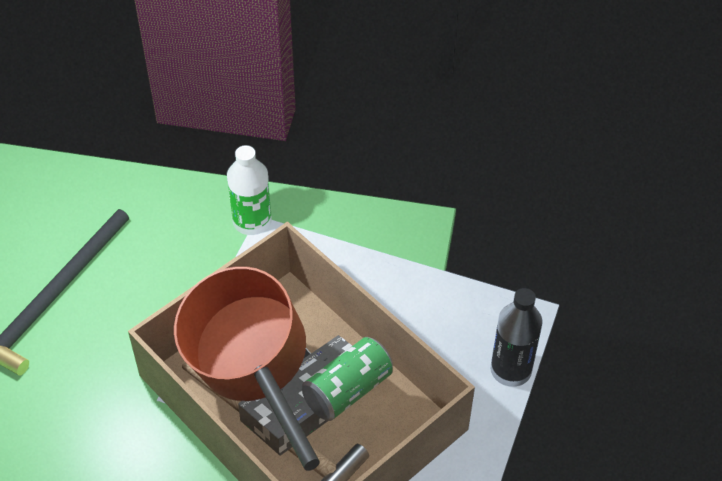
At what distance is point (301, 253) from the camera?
1873mm

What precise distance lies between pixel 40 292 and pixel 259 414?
1.430ft

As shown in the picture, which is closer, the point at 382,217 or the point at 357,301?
the point at 357,301

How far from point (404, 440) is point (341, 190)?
1.634m

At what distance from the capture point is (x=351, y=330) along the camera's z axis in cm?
188.1

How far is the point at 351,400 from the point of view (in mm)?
1686

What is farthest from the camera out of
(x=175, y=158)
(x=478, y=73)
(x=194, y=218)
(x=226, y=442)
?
(x=478, y=73)

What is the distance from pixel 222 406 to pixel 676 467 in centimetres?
131.6

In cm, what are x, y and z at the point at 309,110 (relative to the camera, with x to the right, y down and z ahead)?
(-14.4, -36.2, 339.2)

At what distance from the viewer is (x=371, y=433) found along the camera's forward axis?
5.806ft

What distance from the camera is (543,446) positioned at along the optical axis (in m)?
2.742

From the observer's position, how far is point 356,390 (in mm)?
1685

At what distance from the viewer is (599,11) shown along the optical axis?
3.656 metres

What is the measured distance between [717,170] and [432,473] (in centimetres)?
182.7

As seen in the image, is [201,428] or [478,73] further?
[478,73]

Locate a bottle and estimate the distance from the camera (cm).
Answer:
[249, 193], 191.8 cm

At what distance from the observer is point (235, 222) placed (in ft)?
6.541

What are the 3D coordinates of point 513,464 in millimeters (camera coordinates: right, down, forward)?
(340, 500, 2715)
